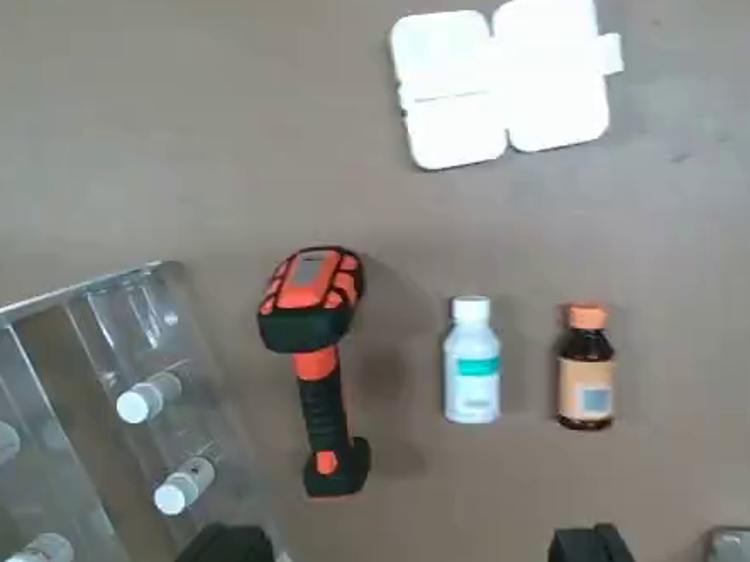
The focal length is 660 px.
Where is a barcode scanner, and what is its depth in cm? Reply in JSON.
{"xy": [315, 290], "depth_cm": 47.8}
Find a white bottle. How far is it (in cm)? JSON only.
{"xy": [473, 346], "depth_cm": 51.6}
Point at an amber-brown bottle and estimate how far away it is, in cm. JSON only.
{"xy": [586, 354], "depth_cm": 51.4}
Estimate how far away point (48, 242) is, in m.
0.562
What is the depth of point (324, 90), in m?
0.516
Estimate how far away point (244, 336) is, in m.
0.570
